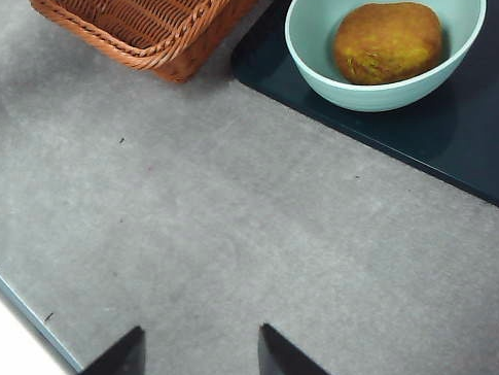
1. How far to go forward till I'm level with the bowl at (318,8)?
about 10.6 in
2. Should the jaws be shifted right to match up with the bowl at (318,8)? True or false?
true
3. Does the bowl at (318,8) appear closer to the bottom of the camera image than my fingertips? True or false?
false
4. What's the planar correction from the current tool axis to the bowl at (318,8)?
right by 3.4 in, up by 3.9 in
